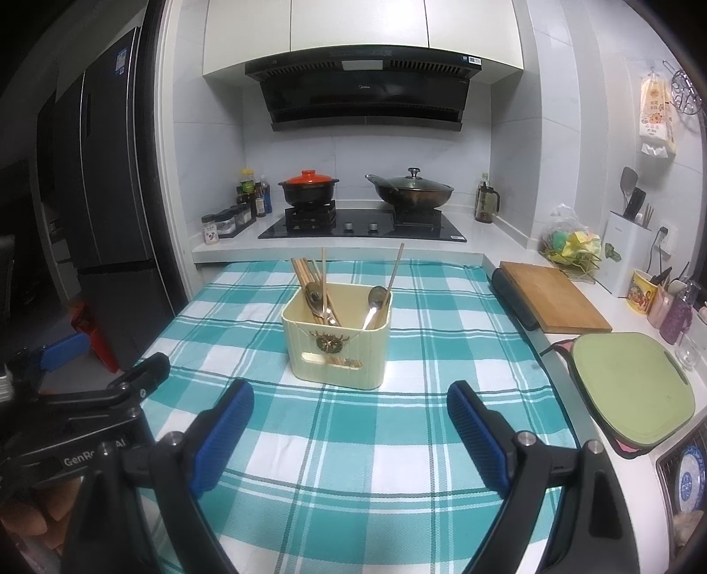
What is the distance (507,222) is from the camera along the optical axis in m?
0.991

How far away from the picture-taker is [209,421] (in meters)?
0.086

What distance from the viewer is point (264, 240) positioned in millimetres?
920

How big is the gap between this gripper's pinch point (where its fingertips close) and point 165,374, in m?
0.114

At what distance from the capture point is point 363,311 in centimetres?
49.8

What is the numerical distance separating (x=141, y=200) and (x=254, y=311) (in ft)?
2.130

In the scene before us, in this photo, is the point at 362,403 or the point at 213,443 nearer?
the point at 213,443

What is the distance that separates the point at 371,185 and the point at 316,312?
1015 millimetres

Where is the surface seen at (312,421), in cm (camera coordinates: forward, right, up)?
(37.9, -5.4, -17.3)

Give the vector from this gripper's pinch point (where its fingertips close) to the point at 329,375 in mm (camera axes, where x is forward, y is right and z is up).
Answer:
(300, -33, -77)

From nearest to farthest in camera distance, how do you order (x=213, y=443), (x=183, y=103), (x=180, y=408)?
(x=213, y=443), (x=180, y=408), (x=183, y=103)

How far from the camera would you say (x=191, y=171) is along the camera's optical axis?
0.803 meters

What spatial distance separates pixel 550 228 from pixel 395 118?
0.848 meters

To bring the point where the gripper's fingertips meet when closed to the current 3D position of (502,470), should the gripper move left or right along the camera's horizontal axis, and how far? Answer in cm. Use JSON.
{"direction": "right", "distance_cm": 4.9}

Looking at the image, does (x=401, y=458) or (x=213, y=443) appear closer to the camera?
(x=213, y=443)

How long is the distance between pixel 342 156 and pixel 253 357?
108.7 cm

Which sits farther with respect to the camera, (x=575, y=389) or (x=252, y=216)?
(x=252, y=216)

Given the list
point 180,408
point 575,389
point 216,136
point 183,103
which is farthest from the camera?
point 216,136

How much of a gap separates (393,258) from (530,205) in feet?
1.882

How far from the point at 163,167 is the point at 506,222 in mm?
1346

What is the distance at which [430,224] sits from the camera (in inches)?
38.81

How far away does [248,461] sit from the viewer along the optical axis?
315 millimetres

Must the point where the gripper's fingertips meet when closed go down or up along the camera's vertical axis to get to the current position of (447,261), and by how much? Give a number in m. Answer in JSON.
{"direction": "up", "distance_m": 0.177}

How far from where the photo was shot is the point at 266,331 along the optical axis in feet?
1.857

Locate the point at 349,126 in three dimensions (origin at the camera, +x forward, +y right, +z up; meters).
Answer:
(1.100, 0.002, 0.859)

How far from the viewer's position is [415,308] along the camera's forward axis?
2.058ft

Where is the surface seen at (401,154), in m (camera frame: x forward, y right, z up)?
(1.148, 0.255, 0.730)
